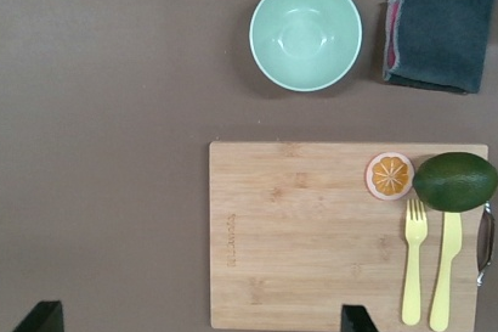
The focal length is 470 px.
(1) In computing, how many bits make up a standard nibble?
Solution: A nibble is made up of four bits.
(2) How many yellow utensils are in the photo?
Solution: Two
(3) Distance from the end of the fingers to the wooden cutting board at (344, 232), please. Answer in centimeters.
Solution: Distance from the claw tips to the wooden cutting board at (344, 232) is estimated at 43.1 centimetres.
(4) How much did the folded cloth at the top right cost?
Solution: Can't tell from the photo.
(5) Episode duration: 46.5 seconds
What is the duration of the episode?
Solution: The episode lasts 46.5 seconds.
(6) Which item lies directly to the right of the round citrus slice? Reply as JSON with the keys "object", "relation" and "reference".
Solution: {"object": "dark green oval fruit", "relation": "right of", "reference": "citrus slice"}
